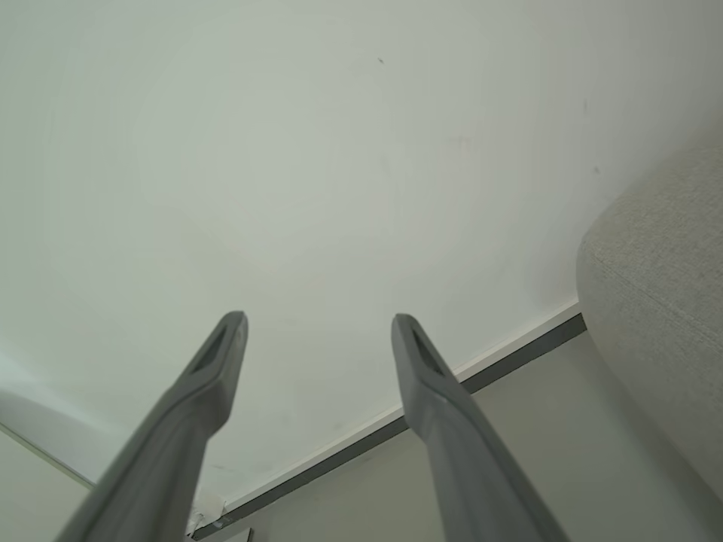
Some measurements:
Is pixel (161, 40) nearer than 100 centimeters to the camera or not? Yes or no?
Yes
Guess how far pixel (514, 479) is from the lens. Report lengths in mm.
Relative to the camera, pixel (514, 479) sits at a depth of 62 millimeters.
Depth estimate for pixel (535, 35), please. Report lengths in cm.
Along the camera's viewing axis, pixel (535, 35) is 54 centimeters out.
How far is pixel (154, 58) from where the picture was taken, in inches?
From the viewpoint of this photo, pixel (154, 58) is 21 inches away.
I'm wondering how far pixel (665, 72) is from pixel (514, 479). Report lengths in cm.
The distance from pixel (514, 479) to pixel (665, 72) is 71 centimeters.
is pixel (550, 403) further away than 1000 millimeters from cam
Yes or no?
No
